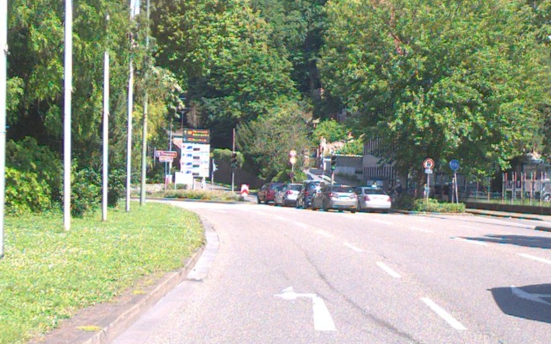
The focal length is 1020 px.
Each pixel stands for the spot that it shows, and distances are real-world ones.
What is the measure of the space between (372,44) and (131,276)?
169 ft

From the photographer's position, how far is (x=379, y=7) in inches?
2445

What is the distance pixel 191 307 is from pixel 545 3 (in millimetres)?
64385

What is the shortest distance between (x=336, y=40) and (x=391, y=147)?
7.70 meters

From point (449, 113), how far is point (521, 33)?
365 inches

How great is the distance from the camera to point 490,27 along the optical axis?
63.0m

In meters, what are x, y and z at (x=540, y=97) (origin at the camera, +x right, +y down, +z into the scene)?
(16.35, -4.42, 61.95)

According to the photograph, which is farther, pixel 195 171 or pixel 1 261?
pixel 195 171

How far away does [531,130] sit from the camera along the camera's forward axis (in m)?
68.9

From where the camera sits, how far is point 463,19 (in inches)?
2326

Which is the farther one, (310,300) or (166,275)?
(166,275)

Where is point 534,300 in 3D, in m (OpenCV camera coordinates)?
(3.44, 1.62, 13.28)

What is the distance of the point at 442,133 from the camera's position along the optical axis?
59978 mm

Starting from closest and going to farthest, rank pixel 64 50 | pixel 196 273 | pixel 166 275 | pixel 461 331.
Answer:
pixel 461 331 < pixel 166 275 < pixel 196 273 < pixel 64 50

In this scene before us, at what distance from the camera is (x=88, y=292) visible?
1215 centimetres

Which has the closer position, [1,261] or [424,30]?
[1,261]

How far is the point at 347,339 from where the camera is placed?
32.7ft

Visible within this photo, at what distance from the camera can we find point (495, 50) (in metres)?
59.3

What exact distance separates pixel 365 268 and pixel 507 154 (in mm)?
44242

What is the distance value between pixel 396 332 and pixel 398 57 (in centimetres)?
4947

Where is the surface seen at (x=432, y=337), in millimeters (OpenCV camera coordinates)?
(1573, 1581, 10113)

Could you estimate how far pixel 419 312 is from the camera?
12.1 metres

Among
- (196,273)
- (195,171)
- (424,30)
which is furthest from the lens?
(195,171)
